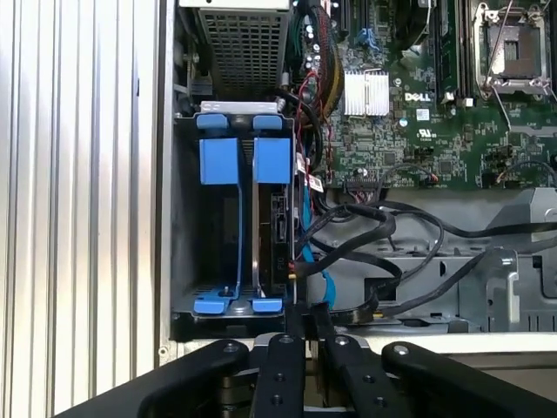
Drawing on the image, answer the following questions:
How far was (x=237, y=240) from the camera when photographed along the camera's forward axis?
335 millimetres

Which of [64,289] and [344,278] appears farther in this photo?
[64,289]

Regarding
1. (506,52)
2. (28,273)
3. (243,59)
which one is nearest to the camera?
(243,59)

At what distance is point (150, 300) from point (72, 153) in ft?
0.529

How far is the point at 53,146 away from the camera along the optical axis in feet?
1.089

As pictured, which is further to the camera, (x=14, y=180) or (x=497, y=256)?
(x=14, y=180)

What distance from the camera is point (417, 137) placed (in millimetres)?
346

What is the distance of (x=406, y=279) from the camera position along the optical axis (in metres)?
0.260

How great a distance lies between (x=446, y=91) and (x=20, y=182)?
421mm

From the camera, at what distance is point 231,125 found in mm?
203

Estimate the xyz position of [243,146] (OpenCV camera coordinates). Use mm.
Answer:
(-21, -41, 210)

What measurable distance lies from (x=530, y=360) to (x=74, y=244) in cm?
36.7

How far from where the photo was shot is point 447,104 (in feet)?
1.137

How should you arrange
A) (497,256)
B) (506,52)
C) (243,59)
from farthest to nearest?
1. (506,52)
2. (243,59)
3. (497,256)

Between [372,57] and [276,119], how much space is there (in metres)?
0.206

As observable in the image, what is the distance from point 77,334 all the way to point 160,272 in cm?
20.9

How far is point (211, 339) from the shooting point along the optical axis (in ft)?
0.598

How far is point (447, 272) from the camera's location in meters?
0.259

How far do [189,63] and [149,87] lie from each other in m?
0.156

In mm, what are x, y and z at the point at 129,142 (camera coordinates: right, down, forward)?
(-147, -71, 340)

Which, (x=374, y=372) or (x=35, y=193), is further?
(x=35, y=193)

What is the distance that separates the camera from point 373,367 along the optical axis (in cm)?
8.9

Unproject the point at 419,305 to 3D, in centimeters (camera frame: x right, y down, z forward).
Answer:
(10.1, 6.6, 24.6)
